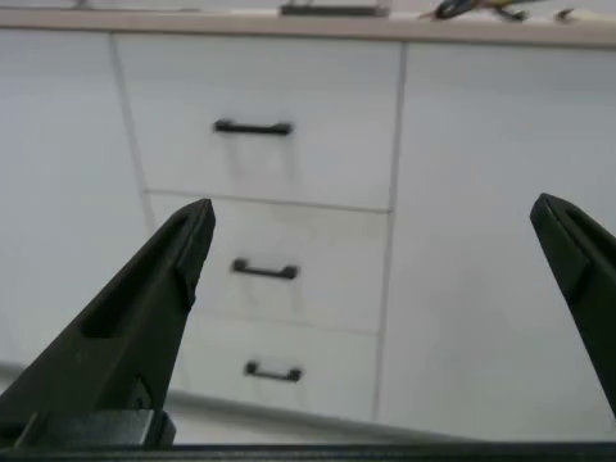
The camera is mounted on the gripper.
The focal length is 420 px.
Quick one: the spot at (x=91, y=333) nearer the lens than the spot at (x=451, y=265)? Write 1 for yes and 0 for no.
1
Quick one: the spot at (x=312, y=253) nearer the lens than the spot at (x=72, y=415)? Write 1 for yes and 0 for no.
0
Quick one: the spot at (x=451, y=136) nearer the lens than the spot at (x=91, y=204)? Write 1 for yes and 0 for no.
1
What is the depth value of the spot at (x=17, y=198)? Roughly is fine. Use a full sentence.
The camera is separated from the spot at (x=17, y=198) by 76 cm.
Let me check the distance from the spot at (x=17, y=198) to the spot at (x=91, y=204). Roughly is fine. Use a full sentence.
The straight-line distance between the spot at (x=17, y=198) and the spot at (x=91, y=204) is 14 cm.
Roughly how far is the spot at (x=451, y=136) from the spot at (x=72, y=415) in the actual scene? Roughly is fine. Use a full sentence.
Between the spot at (x=451, y=136) and the spot at (x=72, y=415), the distance is 51 cm.
